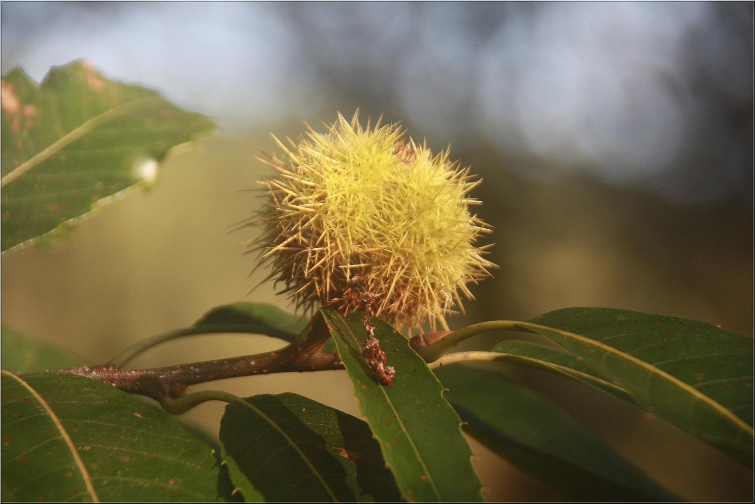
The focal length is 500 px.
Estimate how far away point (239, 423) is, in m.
0.105
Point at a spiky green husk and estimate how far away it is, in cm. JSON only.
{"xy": [372, 222], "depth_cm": 11.1}
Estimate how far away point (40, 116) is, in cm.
14.2
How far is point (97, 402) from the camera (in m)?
0.105
